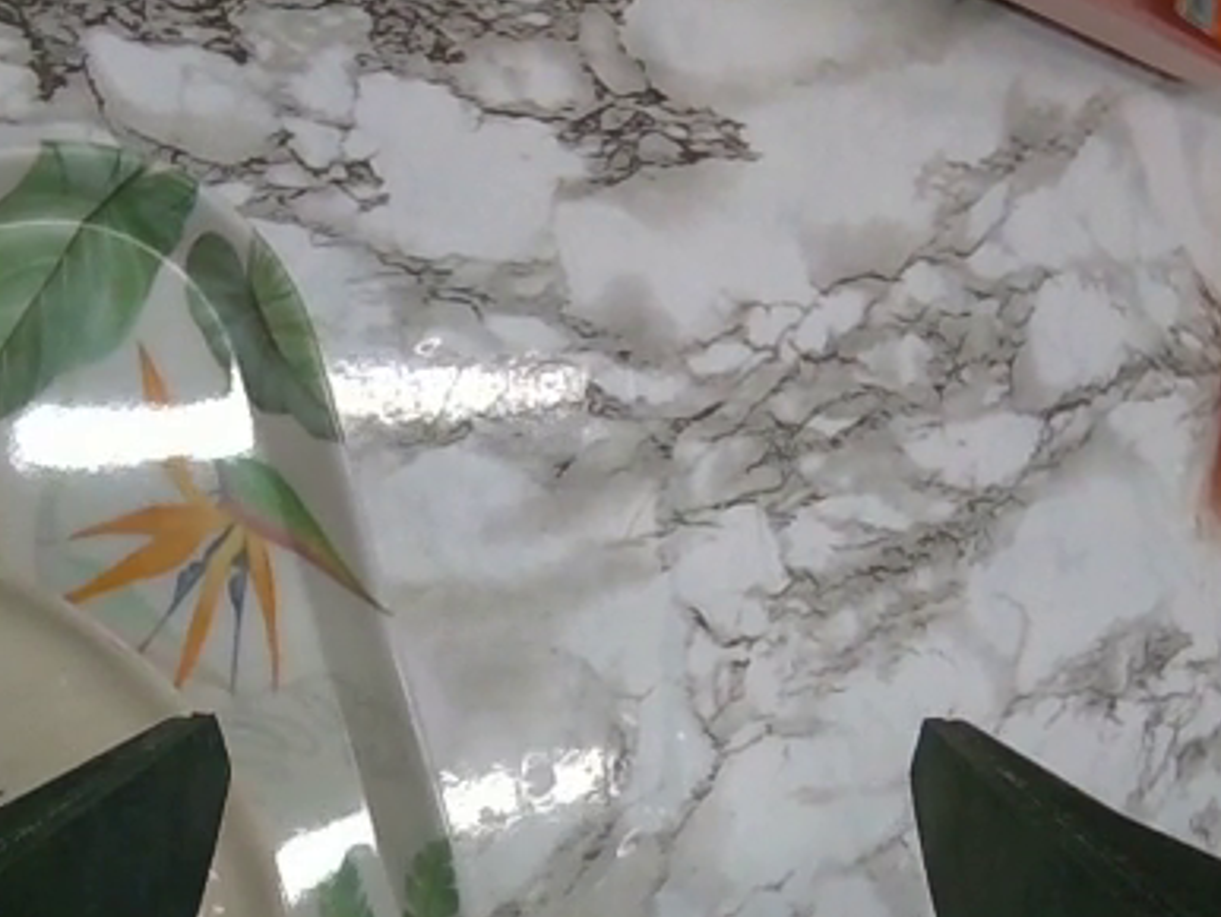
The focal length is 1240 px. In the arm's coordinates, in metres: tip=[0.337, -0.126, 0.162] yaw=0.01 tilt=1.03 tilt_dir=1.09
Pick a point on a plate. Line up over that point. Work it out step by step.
Plate: pixel (30, 358)
Where the gripper would land: (171, 675)
Gap right in the image ≈ -0.027 m
Gap up in the image ≈ 0.063 m
Image right, in the arm's axes = (cos(yaw), sin(yaw)) = (cos(0.01), sin(0.01)) = (1.000, 0.010)
Image up, in the arm's axes = (-sin(yaw), cos(yaw)) = (-0.010, 1.000)
Move = gap right × image right + gap up × image up = -0.027 × (1.000, 0.010) + 0.063 × (-0.010, 1.000) = (-0.028, 0.063) m
Target = tip + move = (0.337, -0.126) + (-0.028, 0.063) = (0.309, -0.063) m
Distance to move = √((-0.028)² + 0.063²) = 0.069 m
Lined up to begin with (within 0.02 m)? 0.069 ≥ 0.02, so no
